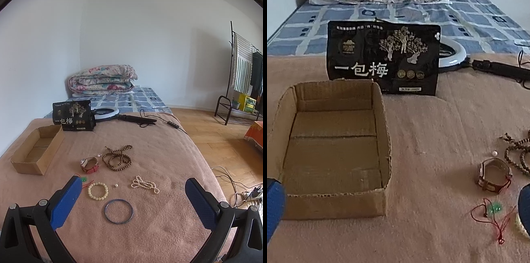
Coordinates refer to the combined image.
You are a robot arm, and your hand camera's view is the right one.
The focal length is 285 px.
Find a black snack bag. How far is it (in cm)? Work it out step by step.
Position in the image: (384, 64)
Opposite edges: (326, 51), (439, 61)
Size in pixels = sqrt((439 - 326)^2 + (61 - 51)^2) = 113 px
Actual size: about 23.7 cm
Distance from the camera = focal length * actual size / size in pixels = 285 * 23.7 / 113 = 59.8 cm
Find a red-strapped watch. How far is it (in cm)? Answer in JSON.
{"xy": [493, 175], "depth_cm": 42.0}
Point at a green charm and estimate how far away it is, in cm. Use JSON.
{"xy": [493, 210], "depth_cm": 36.6}
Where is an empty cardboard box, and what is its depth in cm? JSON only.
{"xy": [330, 150], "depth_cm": 45.2}
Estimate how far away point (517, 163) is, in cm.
44.1
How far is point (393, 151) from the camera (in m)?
0.464
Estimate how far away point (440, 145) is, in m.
0.480
